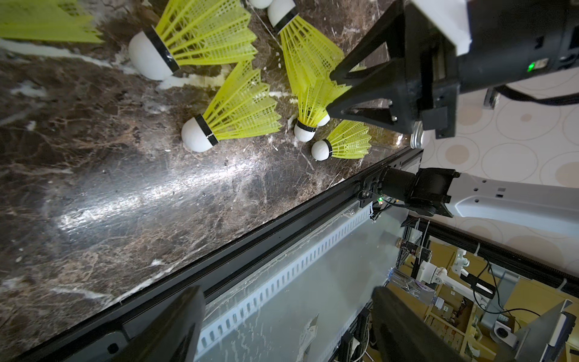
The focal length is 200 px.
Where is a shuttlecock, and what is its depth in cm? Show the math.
Pixel: (202, 34)
Endpoints: (128, 48), (249, 20)
Size in pixels = √((249 - 128)² + (48 - 20)²) = 124 px
Real size ≈ 7.8 cm
Depth = focal length · real size / size in pixels = 200 · 7.8 / 124 = 12.6 cm
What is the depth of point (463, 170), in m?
0.629
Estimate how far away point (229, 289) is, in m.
0.259
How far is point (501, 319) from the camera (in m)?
0.628
